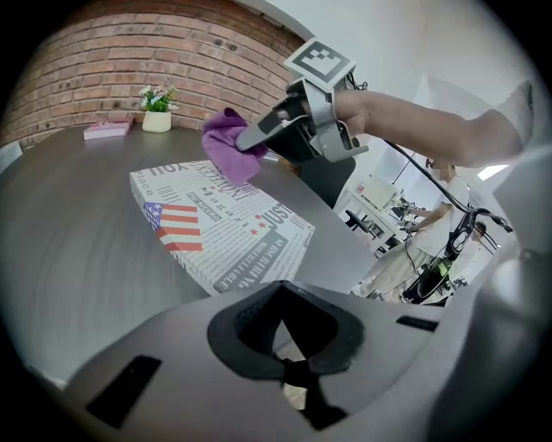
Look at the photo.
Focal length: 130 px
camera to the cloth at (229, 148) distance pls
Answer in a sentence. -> I'd estimate 17.2cm.
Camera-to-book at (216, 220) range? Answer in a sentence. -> The depth is 13.8cm.
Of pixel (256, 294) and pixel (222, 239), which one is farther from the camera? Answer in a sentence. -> Pixel (222, 239) is the farther one.
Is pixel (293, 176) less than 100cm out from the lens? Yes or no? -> Yes.
